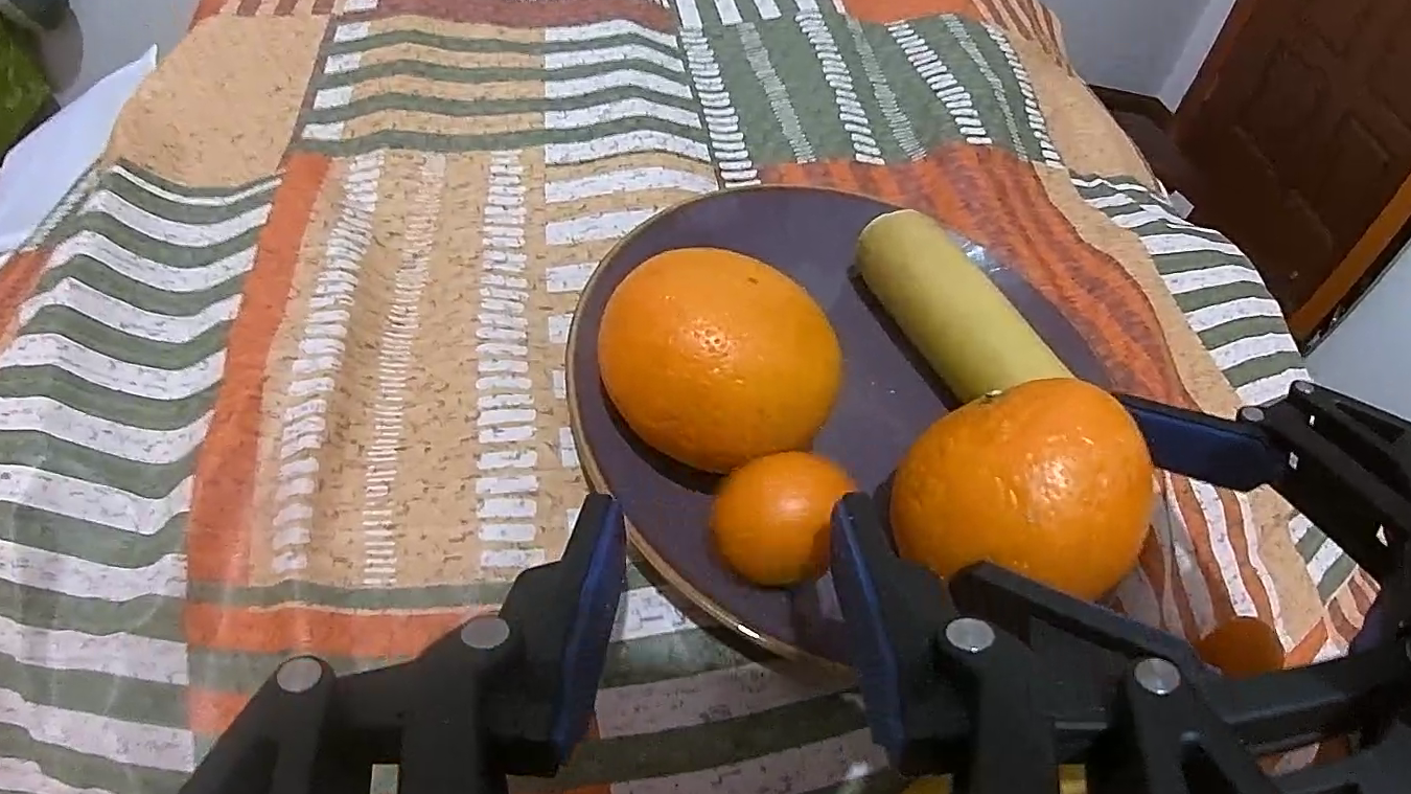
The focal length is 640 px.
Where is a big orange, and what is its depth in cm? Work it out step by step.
Position in the image: (715, 352)
Endpoints: (606, 304), (827, 414)
Apparent size = sqrt((827 - 606)^2 + (414 - 304)^2) = 247 px
True size ≈ 6.0 cm
Depth = focal length * true size / apparent size = 640 * 6.0 / 247 = 15.5 cm
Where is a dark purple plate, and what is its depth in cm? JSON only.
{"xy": [802, 229], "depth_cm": 24.3}
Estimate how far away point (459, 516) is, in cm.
15.6
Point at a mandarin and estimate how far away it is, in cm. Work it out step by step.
Position in the image: (772, 507)
Endpoints: (752, 582), (799, 452)
Apparent size = sqrt((799 - 752)^2 + (582 - 452)^2) = 138 px
True size ≈ 3.2 cm
Depth = focal length * true size / apparent size = 640 * 3.2 / 138 = 14.8 cm
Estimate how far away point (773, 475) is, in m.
0.141
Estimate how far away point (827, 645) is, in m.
0.135
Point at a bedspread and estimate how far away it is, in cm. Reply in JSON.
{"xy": [198, 447], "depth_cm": 14.0}
